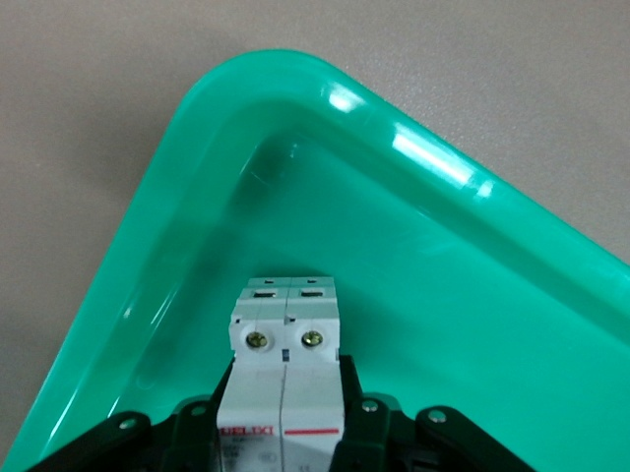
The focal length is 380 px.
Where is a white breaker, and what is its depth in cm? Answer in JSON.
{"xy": [281, 410], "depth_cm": 10.8}
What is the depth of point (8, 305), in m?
0.17
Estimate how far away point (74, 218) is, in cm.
16.0
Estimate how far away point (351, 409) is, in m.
0.12
